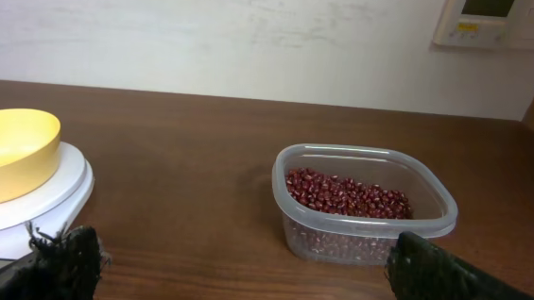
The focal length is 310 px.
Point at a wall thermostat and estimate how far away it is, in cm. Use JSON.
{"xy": [488, 6], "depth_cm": 52.6}
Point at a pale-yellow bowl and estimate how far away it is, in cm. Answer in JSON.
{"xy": [4, 141], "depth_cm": 33.1}
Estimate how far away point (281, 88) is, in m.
0.621
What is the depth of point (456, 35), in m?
0.551
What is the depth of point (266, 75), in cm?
60.8
